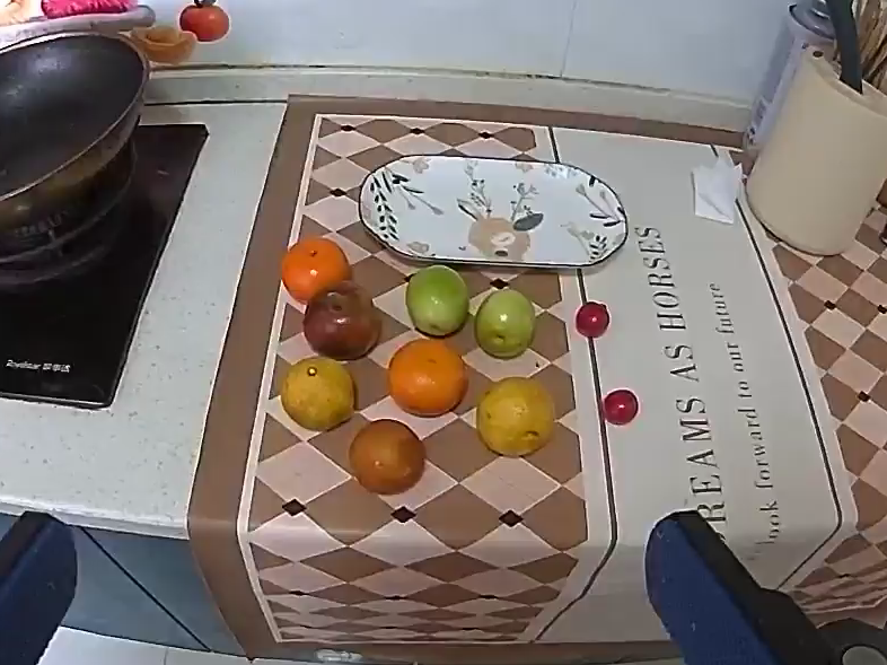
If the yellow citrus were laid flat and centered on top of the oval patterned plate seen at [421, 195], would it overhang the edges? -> No
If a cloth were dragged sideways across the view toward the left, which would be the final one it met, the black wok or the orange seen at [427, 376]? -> The black wok
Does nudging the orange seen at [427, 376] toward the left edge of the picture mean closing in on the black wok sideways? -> Yes
